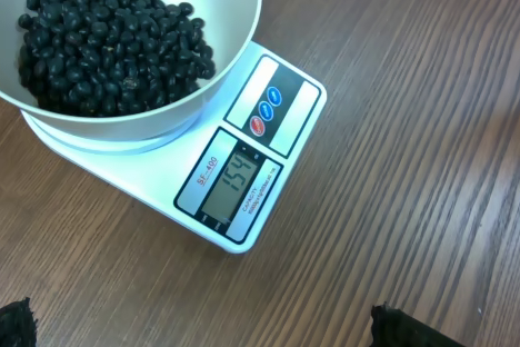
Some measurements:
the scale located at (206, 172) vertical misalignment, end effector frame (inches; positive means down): 1.0
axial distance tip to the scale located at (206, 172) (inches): 6.5
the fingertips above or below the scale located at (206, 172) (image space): below
